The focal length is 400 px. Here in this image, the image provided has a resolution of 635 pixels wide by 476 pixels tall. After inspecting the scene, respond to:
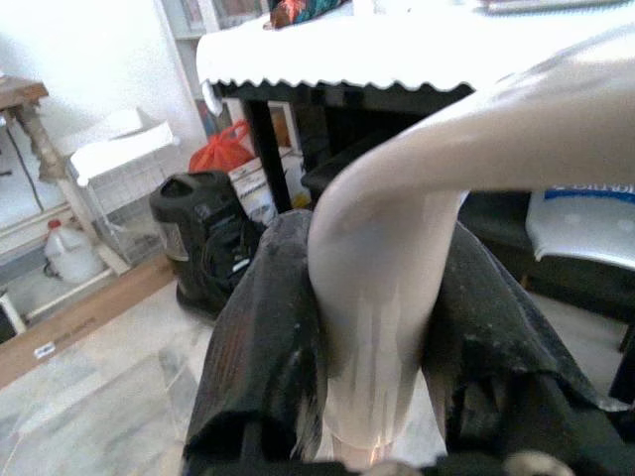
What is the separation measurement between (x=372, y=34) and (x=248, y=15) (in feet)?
3.149

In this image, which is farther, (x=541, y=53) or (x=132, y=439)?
(x=132, y=439)

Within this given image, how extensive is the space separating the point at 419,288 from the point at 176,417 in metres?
1.035

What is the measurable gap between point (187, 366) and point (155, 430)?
17.3 cm

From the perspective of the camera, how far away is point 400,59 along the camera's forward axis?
25.44 inches

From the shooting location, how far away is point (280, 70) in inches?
32.96

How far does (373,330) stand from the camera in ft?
0.215

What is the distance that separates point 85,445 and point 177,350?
0.289m

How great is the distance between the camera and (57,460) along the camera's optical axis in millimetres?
903

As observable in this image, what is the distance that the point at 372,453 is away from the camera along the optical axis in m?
0.096

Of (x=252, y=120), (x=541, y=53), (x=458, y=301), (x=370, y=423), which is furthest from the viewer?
(x=252, y=120)

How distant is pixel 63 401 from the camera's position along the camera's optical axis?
3.399 feet

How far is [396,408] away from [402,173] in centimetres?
5.1

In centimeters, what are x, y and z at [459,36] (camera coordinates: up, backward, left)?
(28.0, -56.9, -19.8)

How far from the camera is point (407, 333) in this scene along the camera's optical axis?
0.067 meters

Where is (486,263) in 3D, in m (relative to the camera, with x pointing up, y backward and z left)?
(-0.005, -0.070, -0.029)

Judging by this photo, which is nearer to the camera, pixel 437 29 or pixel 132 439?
pixel 437 29

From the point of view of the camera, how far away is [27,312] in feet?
4.346

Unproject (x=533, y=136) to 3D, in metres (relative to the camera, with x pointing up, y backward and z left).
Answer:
(0.014, -0.056, -0.030)

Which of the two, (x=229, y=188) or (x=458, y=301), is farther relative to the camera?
(x=229, y=188)

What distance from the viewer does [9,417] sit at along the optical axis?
1023mm

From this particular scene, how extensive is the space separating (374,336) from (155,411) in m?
1.065

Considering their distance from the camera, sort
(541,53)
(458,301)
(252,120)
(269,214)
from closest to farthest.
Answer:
(458,301)
(541,53)
(252,120)
(269,214)
